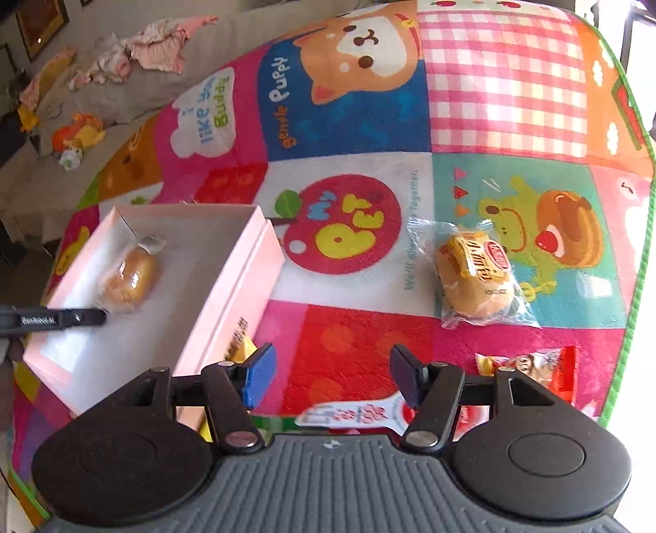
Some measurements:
> Estimate the distance from the camera to point x=71, y=324. (in m)
I'd estimate 0.21 m.
> If you measured straight from point x=71, y=324 to point x=444, y=180 with a ruler, what would you get? (in m)
~0.40 m
> Quick sanity check: point x=482, y=352 more than 0.5 m out from the camera?
no
> Can you tell me which is farther away, point x=182, y=171 or point x=444, y=180?
Farther: point x=182, y=171
> Roughly how far is point x=466, y=192 from point x=465, y=88 in the actual scene? (in m)
Around 0.12 m.
> I'm wondering how far point x=499, y=121 is from point x=482, y=352. (in m)
Somewhere around 0.24 m.
